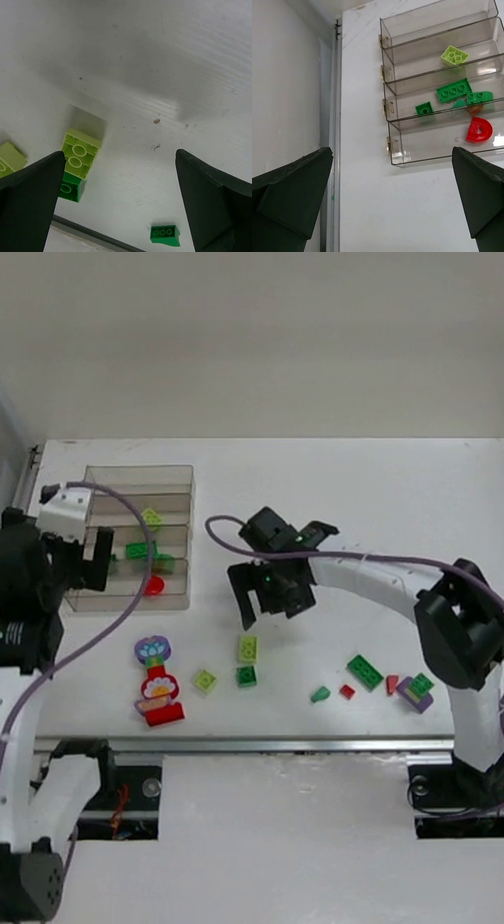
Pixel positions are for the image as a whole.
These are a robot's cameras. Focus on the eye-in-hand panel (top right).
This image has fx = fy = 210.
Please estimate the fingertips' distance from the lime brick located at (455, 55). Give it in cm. 32.8 centimetres
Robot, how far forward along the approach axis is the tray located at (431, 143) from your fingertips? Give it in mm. 148 millimetres
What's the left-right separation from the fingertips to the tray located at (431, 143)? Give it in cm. right: 7.0 centimetres
